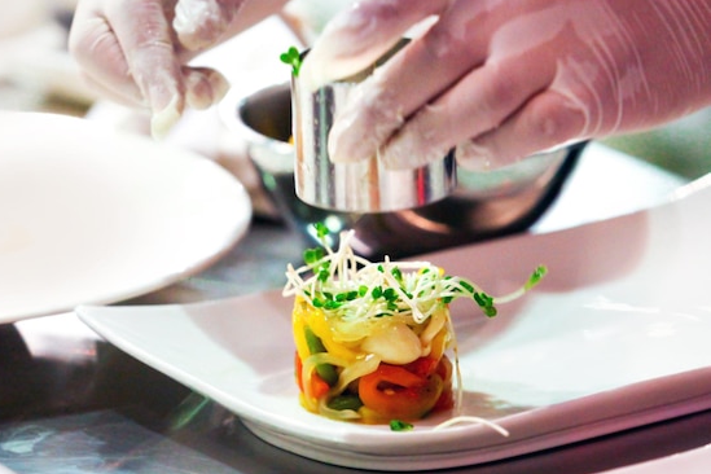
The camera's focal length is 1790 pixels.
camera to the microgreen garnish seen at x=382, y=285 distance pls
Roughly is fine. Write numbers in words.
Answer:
Sixty-six centimetres.
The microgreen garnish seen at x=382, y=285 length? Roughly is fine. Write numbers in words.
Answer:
Nine centimetres.
